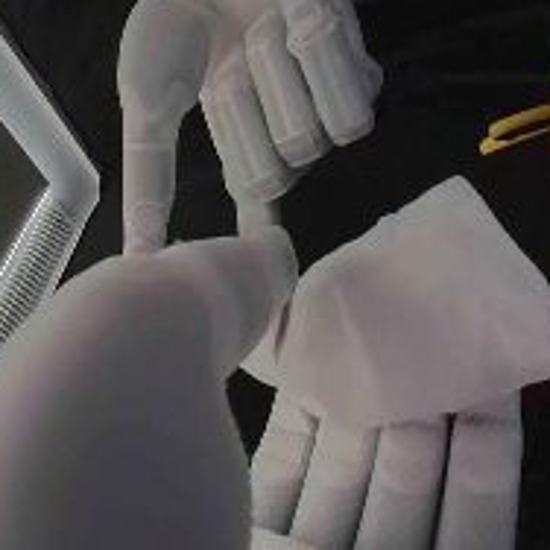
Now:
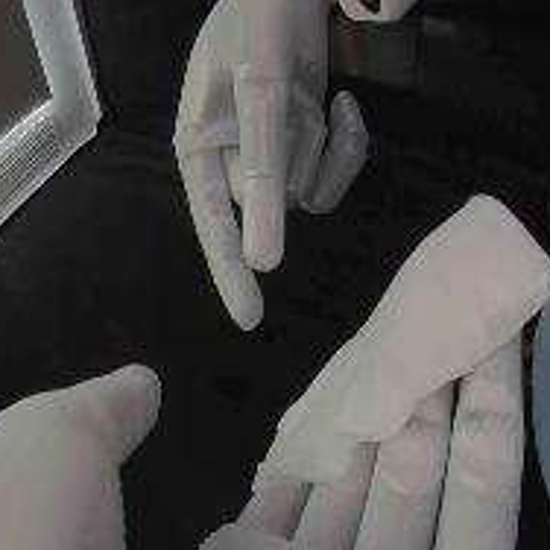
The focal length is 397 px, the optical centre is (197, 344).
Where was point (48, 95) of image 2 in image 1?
[45, 183]
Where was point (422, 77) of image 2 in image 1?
out of view
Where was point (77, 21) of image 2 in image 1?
[51, 103]
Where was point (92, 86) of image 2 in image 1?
[83, 155]
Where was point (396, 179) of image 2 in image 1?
[394, 91]
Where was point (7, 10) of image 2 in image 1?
out of view
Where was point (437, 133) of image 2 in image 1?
[417, 25]
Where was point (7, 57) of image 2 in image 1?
out of view
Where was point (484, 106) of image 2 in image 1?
out of view
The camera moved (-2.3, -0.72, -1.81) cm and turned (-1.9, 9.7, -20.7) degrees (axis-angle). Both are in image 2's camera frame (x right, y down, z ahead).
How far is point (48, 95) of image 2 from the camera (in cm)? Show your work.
Same point in image 1: (45, 183)
Lens distortion: too large to triangulate
Depth ≈ 135.4 cm
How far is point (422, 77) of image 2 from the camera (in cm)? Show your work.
Same point in image 1: out of view, so can't triangulate
Depth ≈ 81.5 cm
